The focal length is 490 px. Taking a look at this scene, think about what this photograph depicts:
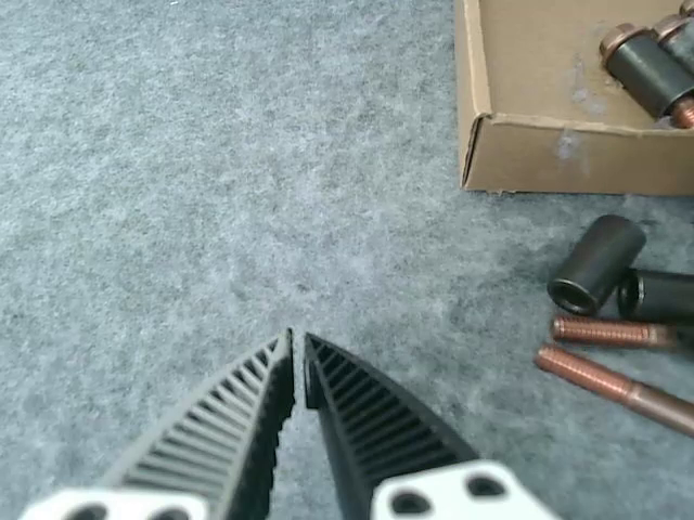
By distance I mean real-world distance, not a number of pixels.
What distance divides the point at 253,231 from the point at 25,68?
0.160 m

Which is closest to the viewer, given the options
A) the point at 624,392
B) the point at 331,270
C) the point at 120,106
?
the point at 624,392

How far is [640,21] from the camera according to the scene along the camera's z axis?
0.212m

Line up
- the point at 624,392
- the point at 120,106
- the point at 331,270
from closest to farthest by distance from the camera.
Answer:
the point at 624,392 → the point at 331,270 → the point at 120,106

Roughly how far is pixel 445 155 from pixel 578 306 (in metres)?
0.076

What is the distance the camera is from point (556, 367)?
0.496 feet

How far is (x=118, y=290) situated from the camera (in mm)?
186

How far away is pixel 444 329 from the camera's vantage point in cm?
16.6

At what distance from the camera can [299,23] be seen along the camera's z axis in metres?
0.236

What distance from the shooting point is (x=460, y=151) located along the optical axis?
0.185m

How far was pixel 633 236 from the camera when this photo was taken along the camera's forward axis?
0.159 m

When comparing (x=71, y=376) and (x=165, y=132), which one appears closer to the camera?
(x=71, y=376)

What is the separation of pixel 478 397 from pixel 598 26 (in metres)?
0.170

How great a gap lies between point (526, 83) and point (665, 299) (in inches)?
4.07

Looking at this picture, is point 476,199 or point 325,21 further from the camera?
point 325,21

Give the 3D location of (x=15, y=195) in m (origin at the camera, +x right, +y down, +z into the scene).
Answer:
(-0.141, -0.029, 0.211)

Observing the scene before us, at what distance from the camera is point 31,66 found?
9.61 inches

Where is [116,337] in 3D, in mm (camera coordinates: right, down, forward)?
(-83, 27, 179)

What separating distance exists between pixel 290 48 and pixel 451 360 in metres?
0.161

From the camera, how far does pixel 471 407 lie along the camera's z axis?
0.508 feet

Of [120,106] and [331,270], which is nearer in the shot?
[331,270]

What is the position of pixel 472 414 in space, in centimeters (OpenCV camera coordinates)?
(4.0, 4.8, 15.4)

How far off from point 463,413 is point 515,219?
0.073m
